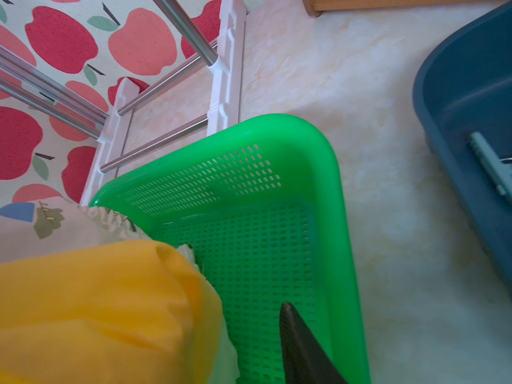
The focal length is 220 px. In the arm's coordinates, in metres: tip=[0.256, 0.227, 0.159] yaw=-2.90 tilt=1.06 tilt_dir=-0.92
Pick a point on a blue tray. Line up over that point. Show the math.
Blue tray: at (483, 73)
Where the gripper would land: (327, 314)
Gap right in the picture ≈ 0.154 m
Gap up in the picture ≈ 0.161 m
Picture right, in the arm's axes = (cos(yaw), sin(yaw)) = (cos(-2.90), sin(-2.90)) = (-0.971, -0.239)
Picture up, in the arm's axes = (-sin(yaw), cos(yaw)) = (0.239, -0.971)
Move = gap right × picture right + gap up × picture up = 0.154 × (-0.971, -0.239) + 0.161 × (0.239, -0.971) = (-0.111, -0.193) m
New position = tip + move = (0.256, 0.227) + (-0.111, -0.193) = (0.145, 0.034) m
Distance to move = √((-0.111)² + (-0.193)²) = 0.223 m
Already lined up (within 0.02 m)? 0.223 ≥ 0.02, so no
